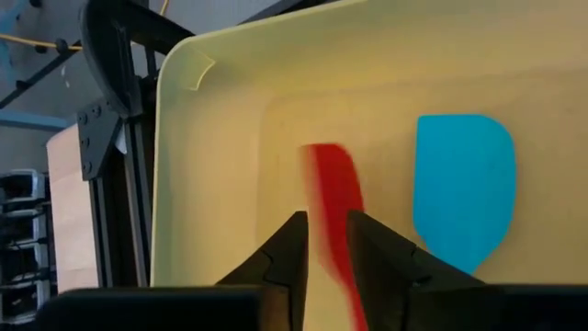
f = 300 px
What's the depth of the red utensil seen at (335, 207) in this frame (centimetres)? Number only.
16.4

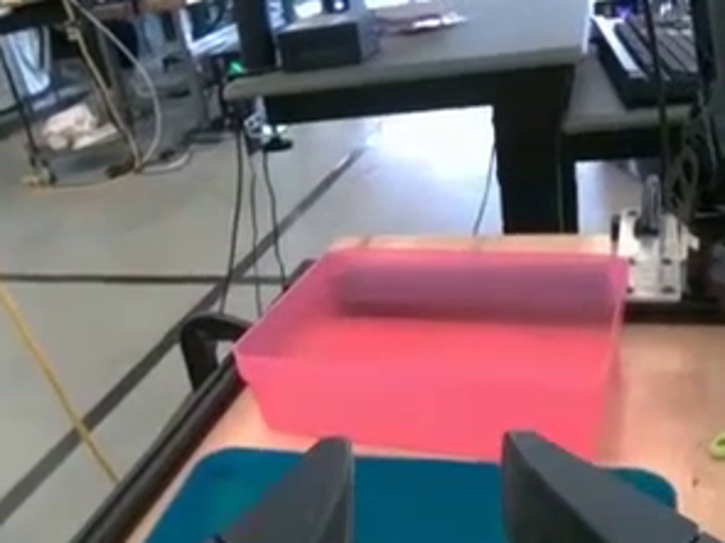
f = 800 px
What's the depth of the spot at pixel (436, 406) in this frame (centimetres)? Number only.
52.1

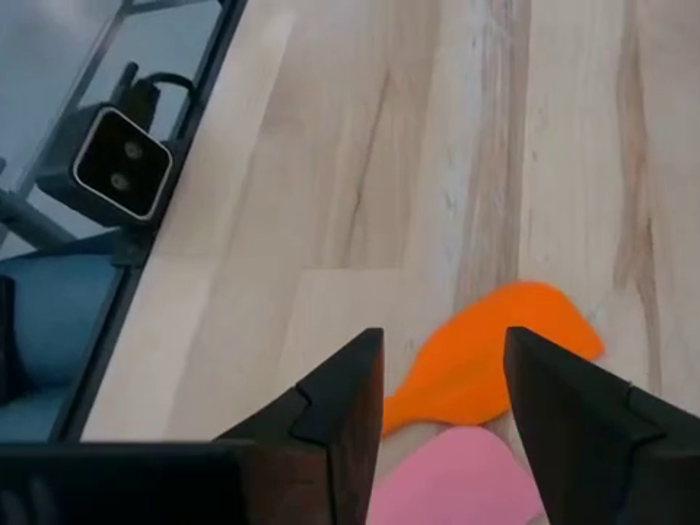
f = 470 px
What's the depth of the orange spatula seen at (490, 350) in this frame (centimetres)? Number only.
16.6

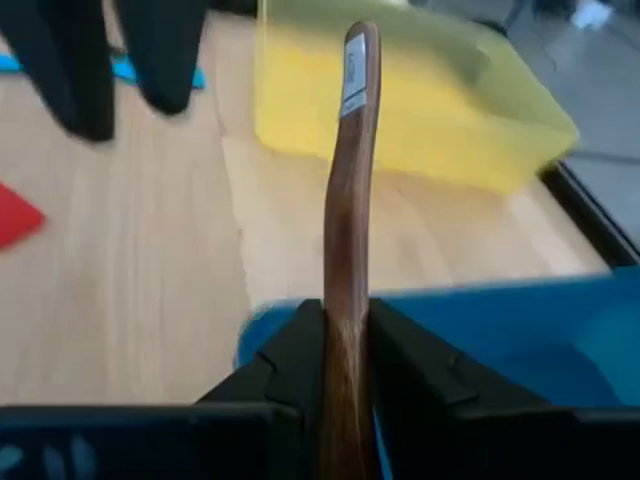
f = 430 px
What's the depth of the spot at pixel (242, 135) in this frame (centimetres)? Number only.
32.5

